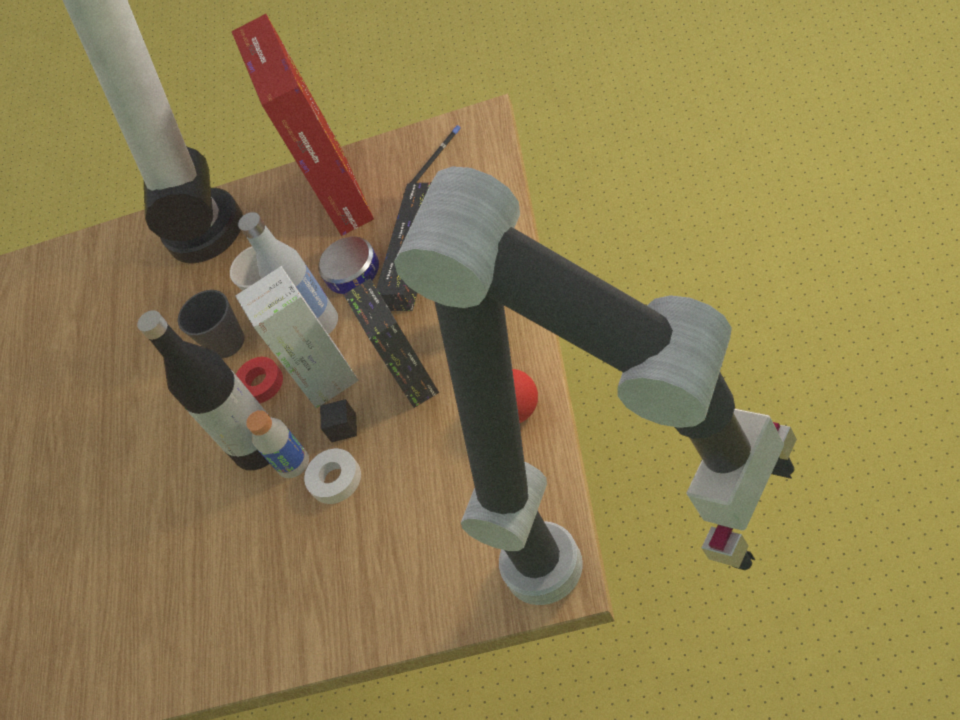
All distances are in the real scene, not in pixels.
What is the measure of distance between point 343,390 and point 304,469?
0.126 metres

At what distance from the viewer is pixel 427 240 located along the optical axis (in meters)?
0.928

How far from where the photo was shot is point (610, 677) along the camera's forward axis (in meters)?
2.133

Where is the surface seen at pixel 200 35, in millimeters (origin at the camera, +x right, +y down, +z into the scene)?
(-753, -874, 3468)

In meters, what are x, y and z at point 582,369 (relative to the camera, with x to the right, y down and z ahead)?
(0.198, 0.018, 2.493)

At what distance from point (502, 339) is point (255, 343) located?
86.6 cm

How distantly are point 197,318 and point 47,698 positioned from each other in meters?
0.559

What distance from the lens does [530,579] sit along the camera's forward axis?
1486 millimetres

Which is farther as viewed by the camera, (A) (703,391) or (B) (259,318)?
(B) (259,318)

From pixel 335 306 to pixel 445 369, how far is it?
0.223 metres

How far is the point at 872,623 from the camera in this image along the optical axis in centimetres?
205.3

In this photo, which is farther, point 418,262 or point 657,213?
point 657,213

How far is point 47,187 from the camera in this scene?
10.832ft

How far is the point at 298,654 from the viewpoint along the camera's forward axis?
5.128 ft

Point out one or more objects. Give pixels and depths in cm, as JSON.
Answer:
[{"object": "bottle", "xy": [207, 391], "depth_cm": 159.3}]

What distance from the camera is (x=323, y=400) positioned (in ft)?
5.781

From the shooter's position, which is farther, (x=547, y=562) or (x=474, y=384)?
(x=547, y=562)

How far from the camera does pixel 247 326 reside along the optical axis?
1.891 metres
